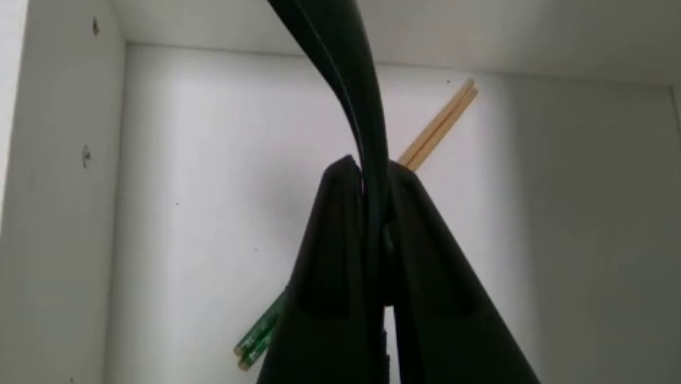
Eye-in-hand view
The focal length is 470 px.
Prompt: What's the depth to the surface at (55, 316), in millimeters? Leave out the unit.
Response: 174

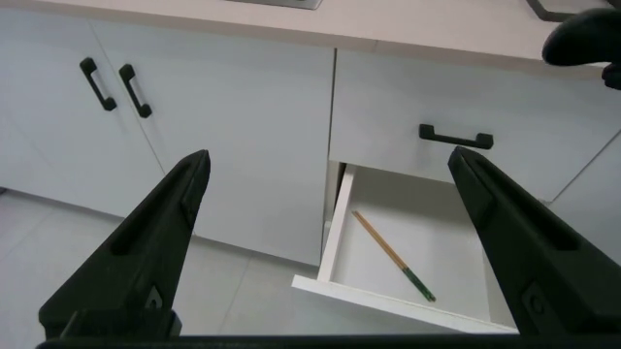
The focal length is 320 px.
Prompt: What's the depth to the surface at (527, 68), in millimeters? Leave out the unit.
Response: 354

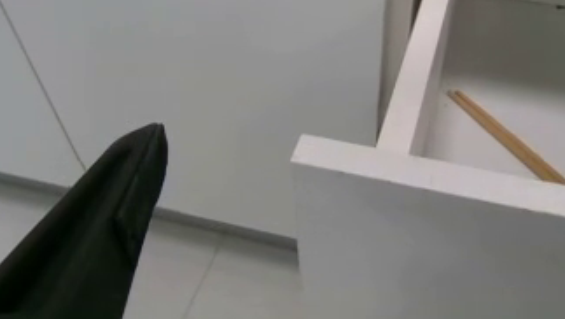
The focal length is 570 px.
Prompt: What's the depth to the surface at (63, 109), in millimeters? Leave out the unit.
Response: 698

